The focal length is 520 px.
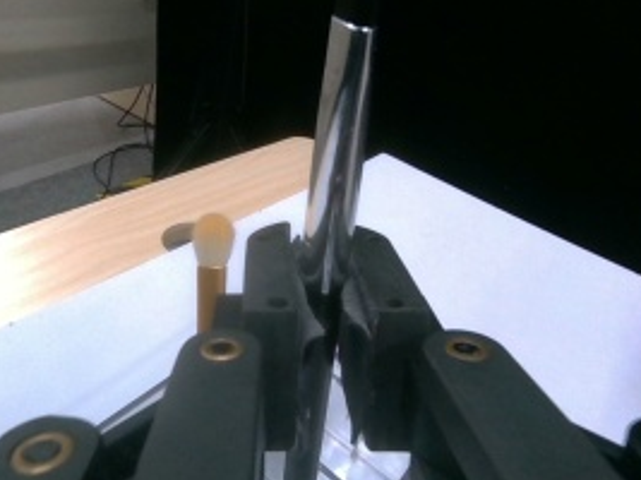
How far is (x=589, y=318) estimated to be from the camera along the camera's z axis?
1.300ft

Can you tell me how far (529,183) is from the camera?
45.06 inches

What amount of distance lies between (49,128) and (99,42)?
1.423 feet

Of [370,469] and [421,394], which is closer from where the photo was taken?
[421,394]

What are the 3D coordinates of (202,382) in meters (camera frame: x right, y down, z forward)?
(-0.015, 0.018, 0.064)

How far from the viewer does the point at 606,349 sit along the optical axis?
370mm

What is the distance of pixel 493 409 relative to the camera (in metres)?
0.063

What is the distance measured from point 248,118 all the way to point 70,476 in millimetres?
1478

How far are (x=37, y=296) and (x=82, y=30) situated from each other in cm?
137.8

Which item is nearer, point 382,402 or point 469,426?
point 469,426

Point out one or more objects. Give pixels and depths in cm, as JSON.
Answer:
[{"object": "brush", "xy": [342, 138], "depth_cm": 8.3}]

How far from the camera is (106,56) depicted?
151.8cm

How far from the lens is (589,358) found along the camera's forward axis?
0.357 metres

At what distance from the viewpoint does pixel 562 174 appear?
1.105 meters

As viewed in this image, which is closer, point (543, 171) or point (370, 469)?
point (370, 469)

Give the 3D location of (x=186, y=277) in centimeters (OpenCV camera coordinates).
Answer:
(-8.4, 2.3, 31.8)

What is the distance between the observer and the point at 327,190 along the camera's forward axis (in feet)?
0.285

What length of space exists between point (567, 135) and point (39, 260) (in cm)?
102.6
